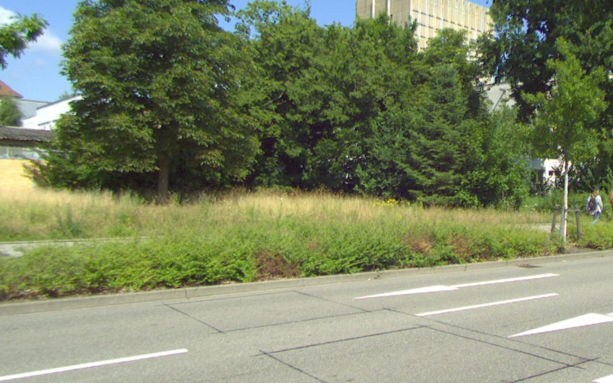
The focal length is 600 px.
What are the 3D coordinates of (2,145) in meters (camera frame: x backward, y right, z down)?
(-27.98, -12.91, -1.89)

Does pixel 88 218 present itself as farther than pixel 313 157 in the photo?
No

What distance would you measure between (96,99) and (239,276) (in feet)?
43.4

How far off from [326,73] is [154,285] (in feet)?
67.9

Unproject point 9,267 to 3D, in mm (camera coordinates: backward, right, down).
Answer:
(-8959, -4058, 1026)

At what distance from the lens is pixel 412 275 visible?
11.1 m

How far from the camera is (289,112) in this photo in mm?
28295

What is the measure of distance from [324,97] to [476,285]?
2219 centimetres

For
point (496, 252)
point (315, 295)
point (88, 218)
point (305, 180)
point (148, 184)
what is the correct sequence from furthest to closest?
1. point (305, 180)
2. point (148, 184)
3. point (88, 218)
4. point (496, 252)
5. point (315, 295)

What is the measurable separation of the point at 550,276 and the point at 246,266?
5629 millimetres

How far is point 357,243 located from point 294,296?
8.39 feet

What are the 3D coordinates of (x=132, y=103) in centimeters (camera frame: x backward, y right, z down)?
(-2422, -656, -327)

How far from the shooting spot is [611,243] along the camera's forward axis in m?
15.4

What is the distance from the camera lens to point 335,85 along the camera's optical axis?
3161cm

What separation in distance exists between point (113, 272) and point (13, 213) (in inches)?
313

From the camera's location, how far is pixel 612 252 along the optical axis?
48.7 ft

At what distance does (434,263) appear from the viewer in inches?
474

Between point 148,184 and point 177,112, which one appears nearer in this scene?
point 177,112

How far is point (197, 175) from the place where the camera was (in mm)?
29894

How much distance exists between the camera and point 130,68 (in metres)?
19.7

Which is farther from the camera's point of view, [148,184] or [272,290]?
[148,184]

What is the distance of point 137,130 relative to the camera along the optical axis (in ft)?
66.7

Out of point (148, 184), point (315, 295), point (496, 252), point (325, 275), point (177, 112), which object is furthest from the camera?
point (148, 184)
